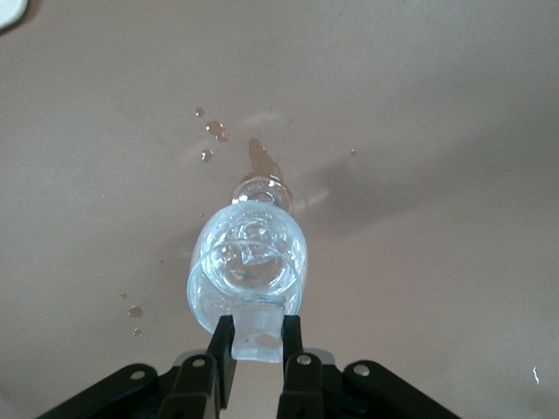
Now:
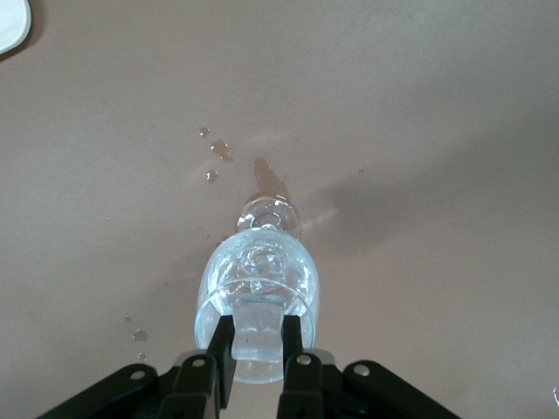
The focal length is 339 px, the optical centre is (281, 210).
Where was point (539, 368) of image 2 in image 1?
[520, 348]
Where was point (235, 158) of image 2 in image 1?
[230, 138]
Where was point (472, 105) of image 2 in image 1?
[463, 89]
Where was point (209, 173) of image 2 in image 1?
[204, 152]
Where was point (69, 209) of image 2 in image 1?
[66, 187]
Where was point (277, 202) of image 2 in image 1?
[270, 183]
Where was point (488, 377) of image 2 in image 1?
[472, 356]
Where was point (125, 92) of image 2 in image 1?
[122, 70]
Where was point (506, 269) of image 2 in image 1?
[491, 251]
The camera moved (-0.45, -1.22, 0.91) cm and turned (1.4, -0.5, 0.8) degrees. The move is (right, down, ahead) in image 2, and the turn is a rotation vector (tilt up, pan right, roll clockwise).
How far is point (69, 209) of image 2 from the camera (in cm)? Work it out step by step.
Same point in image 1: (66, 187)
Lens distortion: small
Corrected for the turn = (66, 187) rotated by (-1.4, 0.5, -0.8) degrees = (70, 198)
Parallax in y = 198 - 209 = -11 px
Pixels from centre = 198 - 210 = -12 px
Depth = (focal length * move down - pixels from centre * move ahead) / parallax = (339 * (-1.22) - (-12) * 0.91) / (-11) = (-413.58 - (-10.92)) / (-11) = -402.66 / (-11) = 36.6 cm
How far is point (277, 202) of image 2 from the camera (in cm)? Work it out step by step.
Same point in image 1: (270, 183)
Lens distortion: small
Corrected for the turn = (270, 183) rotated by (-1.4, 0.5, -0.8) degrees = (273, 191)
Parallax in y = 191 - 202 = -11 px
Pixels from centre = 191 - 210 = -19 px
Depth = (focal length * move down - pixels from centre * move ahead) / parallax = (339 * (-1.22) - (-19) * 0.91) / (-11) = (-413.58 - (-17.29)) / (-11) = -396.29 / (-11) = 36.0 cm
